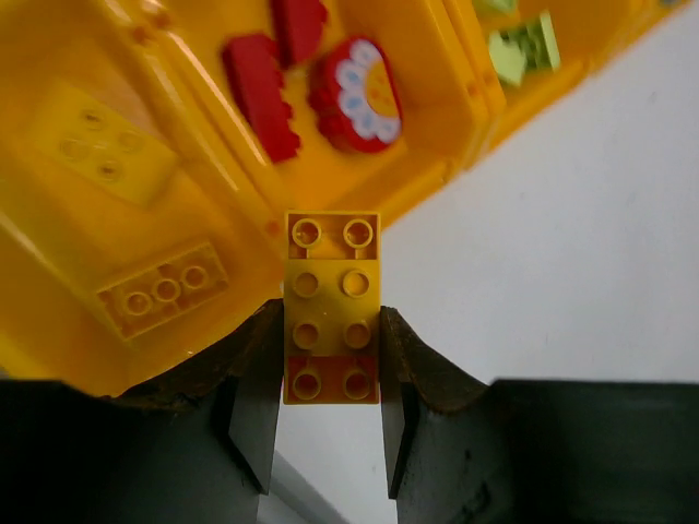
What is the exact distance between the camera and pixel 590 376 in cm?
43.7

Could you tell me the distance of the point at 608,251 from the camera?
400 mm

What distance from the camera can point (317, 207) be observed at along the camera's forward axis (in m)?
0.268

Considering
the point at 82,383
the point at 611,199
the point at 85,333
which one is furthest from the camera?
the point at 611,199

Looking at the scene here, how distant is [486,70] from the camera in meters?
0.208

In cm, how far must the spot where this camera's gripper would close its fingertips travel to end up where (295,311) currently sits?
1.7

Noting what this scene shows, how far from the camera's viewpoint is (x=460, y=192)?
31.6 cm

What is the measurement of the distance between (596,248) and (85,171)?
40.1 cm

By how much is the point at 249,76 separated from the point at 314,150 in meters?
0.061

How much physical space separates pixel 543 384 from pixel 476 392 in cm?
4.3

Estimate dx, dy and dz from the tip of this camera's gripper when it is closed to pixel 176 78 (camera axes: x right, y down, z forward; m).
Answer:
(-0.059, -0.087, 0.011)

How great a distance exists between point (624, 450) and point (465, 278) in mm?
317

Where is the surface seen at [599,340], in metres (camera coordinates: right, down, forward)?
(0.250, 0.074, 0.427)

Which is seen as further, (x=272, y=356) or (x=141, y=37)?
(x=141, y=37)

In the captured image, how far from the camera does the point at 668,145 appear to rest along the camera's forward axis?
397mm

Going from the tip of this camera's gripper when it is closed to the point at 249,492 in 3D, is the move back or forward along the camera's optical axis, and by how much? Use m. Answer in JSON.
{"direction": "back", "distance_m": 0.057}

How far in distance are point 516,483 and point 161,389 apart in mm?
61

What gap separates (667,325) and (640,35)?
32.8 centimetres

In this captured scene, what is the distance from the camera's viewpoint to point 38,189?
0.694 ft

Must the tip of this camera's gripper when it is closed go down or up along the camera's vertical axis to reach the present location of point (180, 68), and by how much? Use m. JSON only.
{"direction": "up", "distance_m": 0.091}

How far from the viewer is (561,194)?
1.175 ft

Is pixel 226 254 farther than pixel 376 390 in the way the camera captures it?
Yes

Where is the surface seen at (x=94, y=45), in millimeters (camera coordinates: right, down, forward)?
(-118, -102, 196)

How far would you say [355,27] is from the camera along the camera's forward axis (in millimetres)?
240

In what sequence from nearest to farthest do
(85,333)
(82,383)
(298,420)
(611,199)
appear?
(82,383) < (85,333) < (298,420) < (611,199)

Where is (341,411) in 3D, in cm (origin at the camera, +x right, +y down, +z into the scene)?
(-0.6, 11.0, 32.4)
